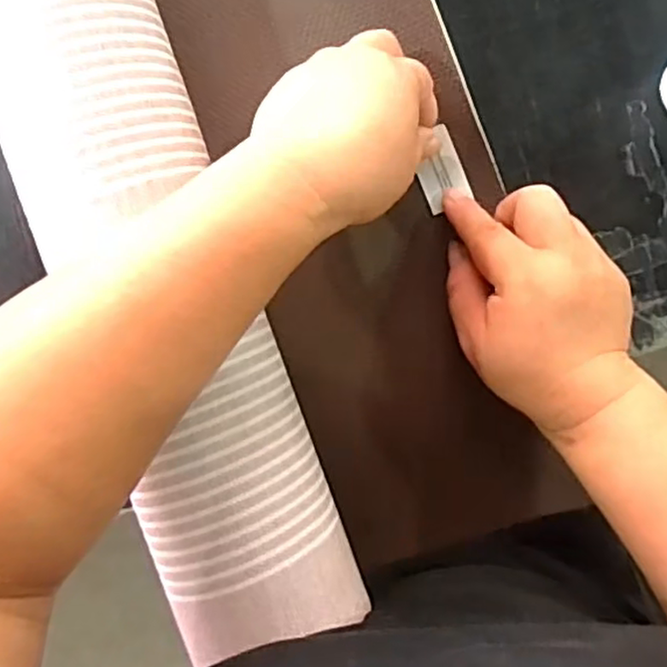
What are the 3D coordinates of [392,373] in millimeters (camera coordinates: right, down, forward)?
(36, 22, 400)

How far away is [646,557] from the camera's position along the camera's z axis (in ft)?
1.087

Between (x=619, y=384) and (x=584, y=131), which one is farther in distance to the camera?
(x=584, y=131)

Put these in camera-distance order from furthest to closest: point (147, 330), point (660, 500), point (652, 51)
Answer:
1. point (652, 51)
2. point (660, 500)
3. point (147, 330)

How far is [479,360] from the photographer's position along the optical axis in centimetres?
35.6

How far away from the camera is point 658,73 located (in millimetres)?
369

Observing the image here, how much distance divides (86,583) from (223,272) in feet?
0.938

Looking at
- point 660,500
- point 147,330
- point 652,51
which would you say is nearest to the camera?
point 147,330

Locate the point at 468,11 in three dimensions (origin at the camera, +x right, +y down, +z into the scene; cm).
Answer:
(7.8, -18.7, 37.1)

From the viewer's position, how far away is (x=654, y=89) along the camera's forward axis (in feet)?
1.217

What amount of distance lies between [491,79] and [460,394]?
0.603 feet

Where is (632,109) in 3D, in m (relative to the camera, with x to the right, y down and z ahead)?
(0.174, -0.131, 0.375)

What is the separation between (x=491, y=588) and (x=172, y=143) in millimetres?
280

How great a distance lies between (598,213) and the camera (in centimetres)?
38.6

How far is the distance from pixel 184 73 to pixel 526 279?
8.54 inches

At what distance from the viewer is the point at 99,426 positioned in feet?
0.799

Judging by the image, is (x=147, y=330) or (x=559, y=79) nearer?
(x=147, y=330)

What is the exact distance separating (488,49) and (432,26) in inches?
1.58

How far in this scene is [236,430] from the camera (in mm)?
335

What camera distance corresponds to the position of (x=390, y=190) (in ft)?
1.024

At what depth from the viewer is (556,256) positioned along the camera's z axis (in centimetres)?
32.9

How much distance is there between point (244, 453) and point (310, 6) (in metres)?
0.250
